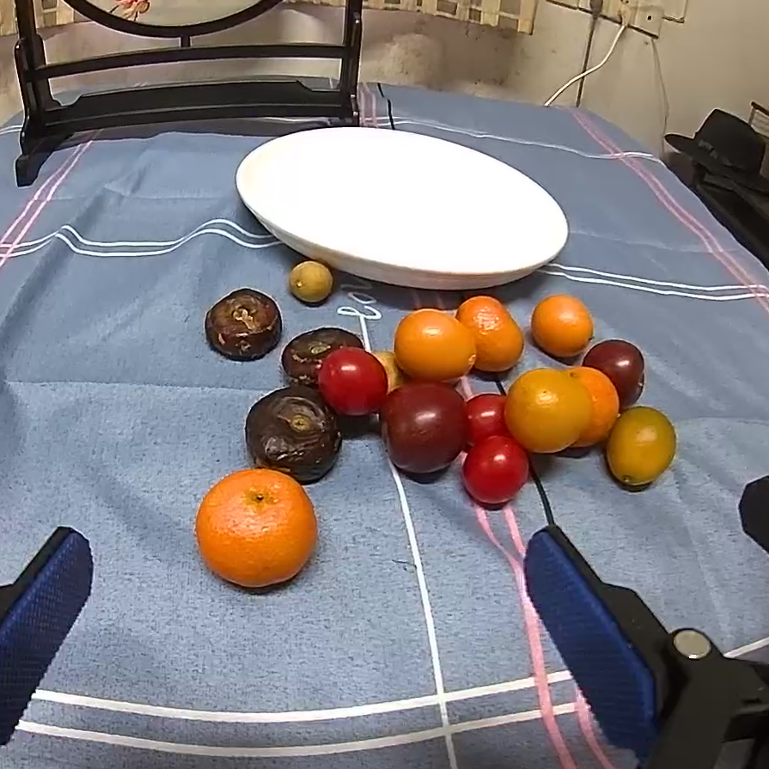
If this photo were rotated a quarter turn anticlockwise, which part would the orange @ x=254, y=524 end up in, top or bottom? -> bottom
With pixel x increasing to the right, is the orange @ x=254, y=524's x-coordinate minus the image centre's x positive or negative? -> negative
